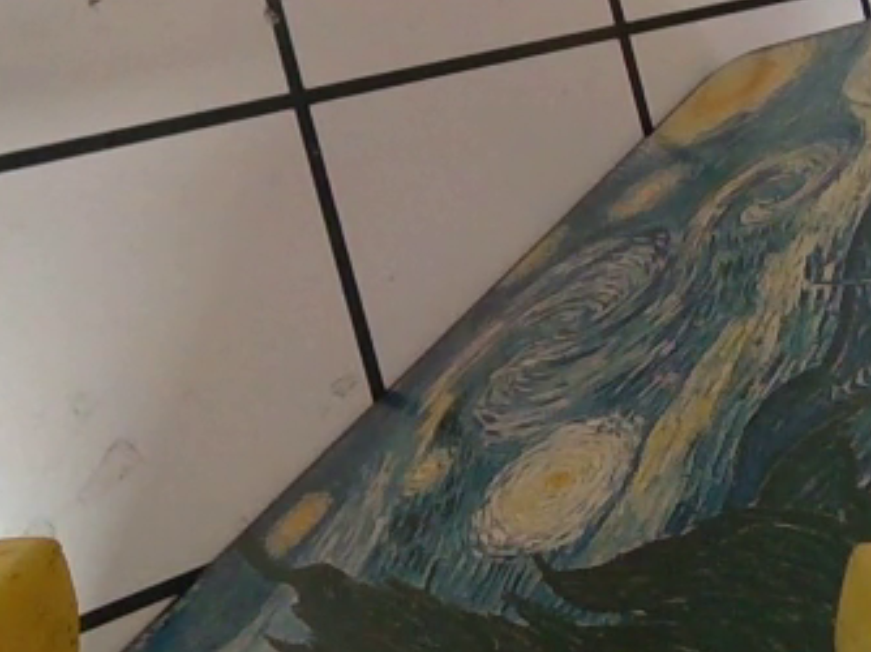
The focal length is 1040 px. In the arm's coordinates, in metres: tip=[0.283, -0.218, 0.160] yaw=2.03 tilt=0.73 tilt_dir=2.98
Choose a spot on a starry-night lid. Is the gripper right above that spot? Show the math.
Starry-night lid: at (838, 290)
Spot straight below the gripper: (137, 442)
Gap right in the image ≈ 0.087 m
Gap up in the image ≈ 0.029 m
Image right, in the arm's axes = (cos(yaw), sin(yaw)) = (cos(2.03), sin(2.03)) = (-0.443, 0.896)
Image up, in the arm's axes = (-sin(yaw), cos(yaw)) = (-0.896, -0.443)
Move = gap right × image right + gap up × image up = 0.087 × (-0.443, 0.896) + 0.029 × (-0.896, -0.443) = (-0.065, 0.065) m
New position = tip + move = (0.283, -0.218) + (-0.065, 0.065) = (0.218, -0.153) m
Length of the move = √((-0.065)² + 0.065²) = 0.092 m
Lined up (within 0.02 m)? 0.092 ≥ 0.02, so no
